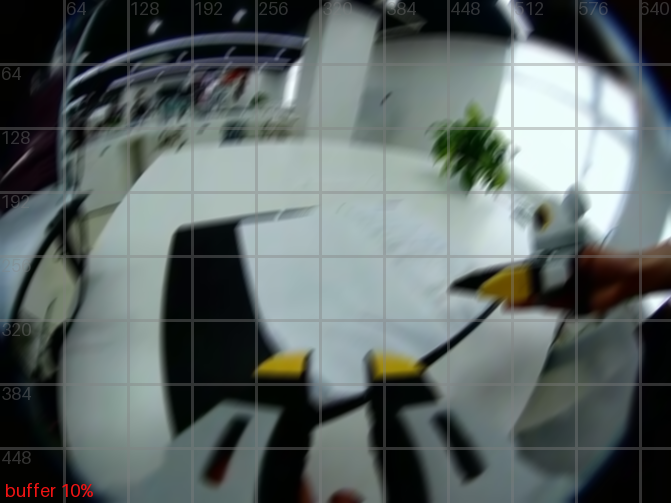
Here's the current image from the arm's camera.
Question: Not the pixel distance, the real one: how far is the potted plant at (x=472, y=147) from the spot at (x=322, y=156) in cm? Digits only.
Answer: 60.5

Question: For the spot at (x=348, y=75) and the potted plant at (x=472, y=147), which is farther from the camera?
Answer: spot at (x=348, y=75)

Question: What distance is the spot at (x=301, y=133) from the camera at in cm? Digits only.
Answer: 259.3

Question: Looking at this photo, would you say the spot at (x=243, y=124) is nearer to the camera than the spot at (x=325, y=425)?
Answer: no

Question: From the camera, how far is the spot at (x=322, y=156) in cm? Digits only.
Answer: 77.2

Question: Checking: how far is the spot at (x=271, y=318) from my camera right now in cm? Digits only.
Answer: 20.9

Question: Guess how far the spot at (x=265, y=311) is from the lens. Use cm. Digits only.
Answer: 21.4

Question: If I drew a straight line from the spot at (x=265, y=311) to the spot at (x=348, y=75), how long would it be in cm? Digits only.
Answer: 309.1

